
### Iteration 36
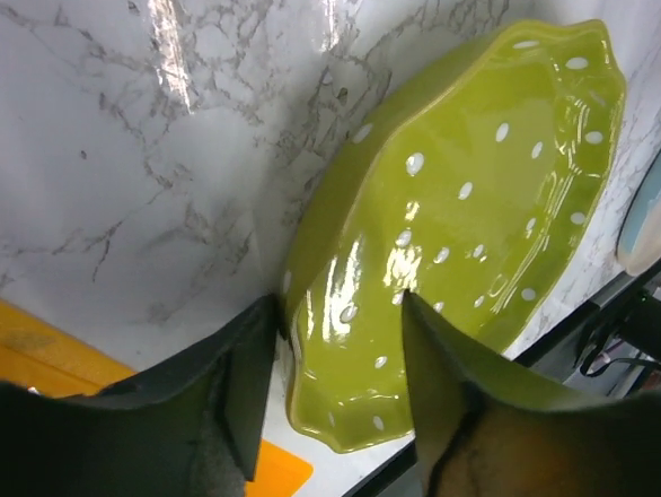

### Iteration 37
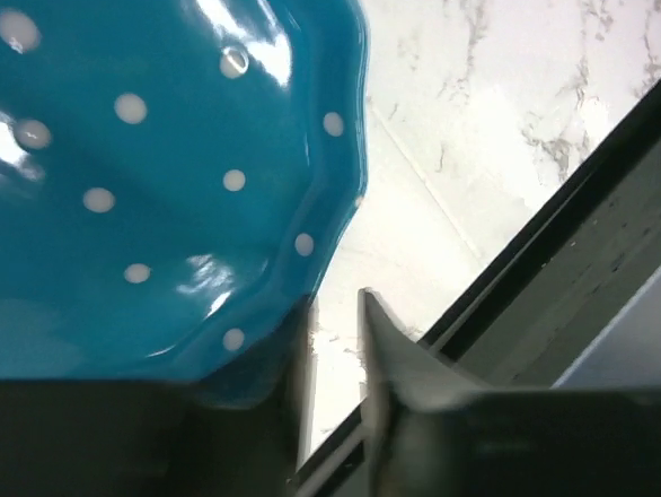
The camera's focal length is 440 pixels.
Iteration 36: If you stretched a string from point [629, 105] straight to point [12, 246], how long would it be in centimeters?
About 30.4 centimetres.
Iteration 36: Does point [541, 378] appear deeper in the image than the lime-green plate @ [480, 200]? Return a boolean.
false
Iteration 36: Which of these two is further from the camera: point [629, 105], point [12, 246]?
It's point [629, 105].
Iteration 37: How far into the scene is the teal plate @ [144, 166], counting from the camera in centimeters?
Looks like 13.9 centimetres.
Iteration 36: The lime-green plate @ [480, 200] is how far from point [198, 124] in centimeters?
roughly 12.4 centimetres
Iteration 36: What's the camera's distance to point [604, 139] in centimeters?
Approximately 20.3 centimetres.
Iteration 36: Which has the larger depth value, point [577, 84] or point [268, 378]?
point [577, 84]
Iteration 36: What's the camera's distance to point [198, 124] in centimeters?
Around 10.6 centimetres.
